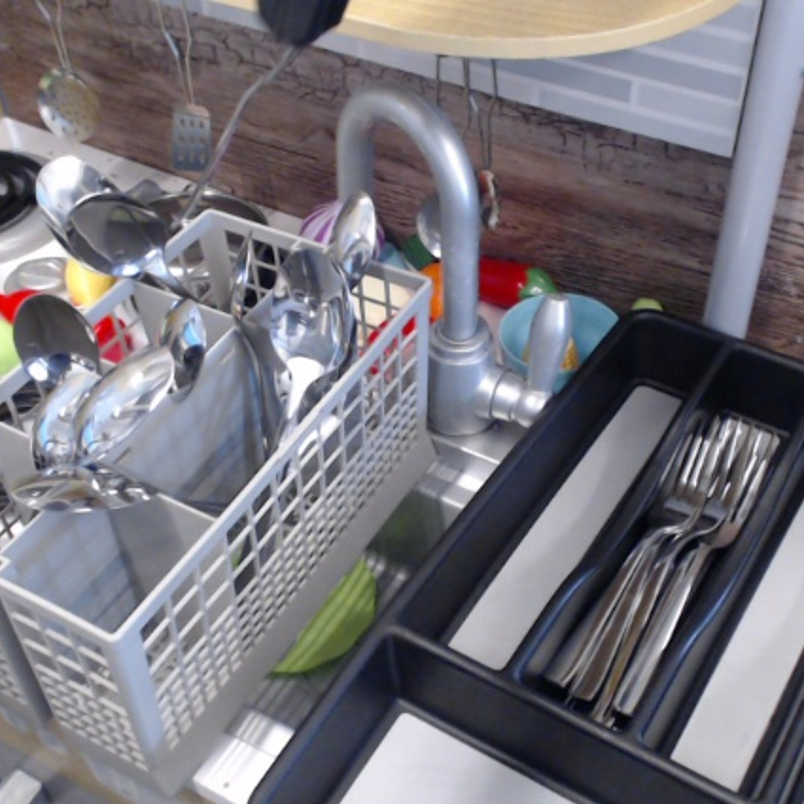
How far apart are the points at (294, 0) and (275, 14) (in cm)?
1.4
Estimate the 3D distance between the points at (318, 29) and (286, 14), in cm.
2.3
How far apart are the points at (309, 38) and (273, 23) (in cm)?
1.7
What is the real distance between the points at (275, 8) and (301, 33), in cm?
1.3
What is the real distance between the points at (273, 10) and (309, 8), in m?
0.016
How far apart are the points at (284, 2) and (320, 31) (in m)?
0.021
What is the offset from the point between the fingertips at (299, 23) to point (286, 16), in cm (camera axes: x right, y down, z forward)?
-0.5, -0.3, 0.0
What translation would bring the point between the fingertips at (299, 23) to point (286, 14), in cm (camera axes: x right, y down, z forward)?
-0.5, -0.3, -0.1
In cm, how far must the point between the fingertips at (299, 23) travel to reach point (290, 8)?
0.7
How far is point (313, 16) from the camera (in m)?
0.417
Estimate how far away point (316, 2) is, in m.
0.413
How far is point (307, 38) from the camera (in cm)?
42.4
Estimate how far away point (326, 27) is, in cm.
42.0
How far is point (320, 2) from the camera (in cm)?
41.2
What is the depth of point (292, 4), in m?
0.435
